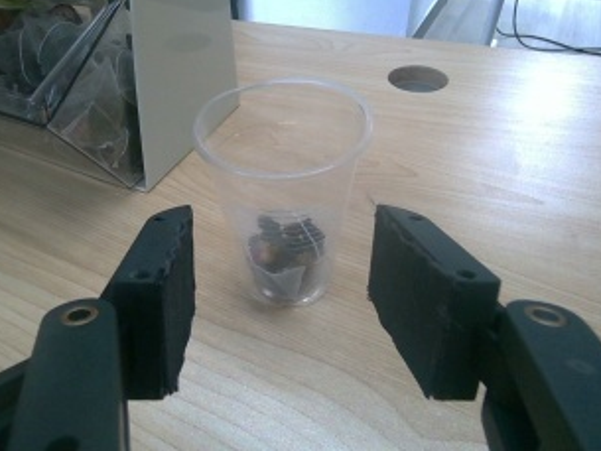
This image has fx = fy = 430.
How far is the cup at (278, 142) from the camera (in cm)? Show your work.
Actual size ~ 8.3 cm
Edges: (245, 259), (297, 79)
Apparent size = sqrt((297 - 245)**2 + (259 - 79)**2) = 187 px
Depth = focal length * actual size / apparent size = 430 * 8.3 / 187 = 19.1 cm
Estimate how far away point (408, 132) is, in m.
0.310
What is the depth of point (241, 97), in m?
0.187
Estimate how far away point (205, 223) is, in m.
0.260
